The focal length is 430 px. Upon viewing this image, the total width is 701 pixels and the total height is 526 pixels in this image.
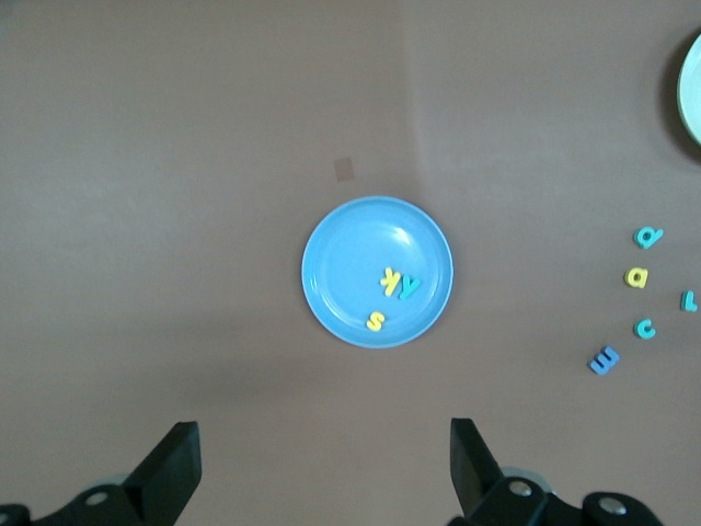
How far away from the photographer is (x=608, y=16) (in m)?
0.55

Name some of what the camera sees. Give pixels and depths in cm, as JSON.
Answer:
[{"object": "blue plate", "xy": [351, 251], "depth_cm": 57.0}]

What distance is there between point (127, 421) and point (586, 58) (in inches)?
31.59

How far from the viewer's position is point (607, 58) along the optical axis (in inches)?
21.74

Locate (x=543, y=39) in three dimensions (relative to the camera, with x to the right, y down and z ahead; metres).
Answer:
(0.249, -0.299, 0.552)

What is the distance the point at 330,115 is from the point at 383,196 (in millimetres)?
133

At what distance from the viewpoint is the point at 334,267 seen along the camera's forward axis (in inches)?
22.52

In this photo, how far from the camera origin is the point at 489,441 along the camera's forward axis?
0.59m

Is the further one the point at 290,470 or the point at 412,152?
the point at 290,470

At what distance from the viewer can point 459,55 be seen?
0.56m

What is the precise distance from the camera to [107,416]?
0.60 m

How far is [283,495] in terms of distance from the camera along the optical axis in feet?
1.99

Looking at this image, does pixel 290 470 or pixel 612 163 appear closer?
pixel 612 163

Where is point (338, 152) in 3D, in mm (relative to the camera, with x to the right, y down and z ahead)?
(-20, -154, 569)

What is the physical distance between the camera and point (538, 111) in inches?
22.01

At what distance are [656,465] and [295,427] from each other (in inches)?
20.07

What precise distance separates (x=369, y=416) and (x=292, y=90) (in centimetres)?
45.8
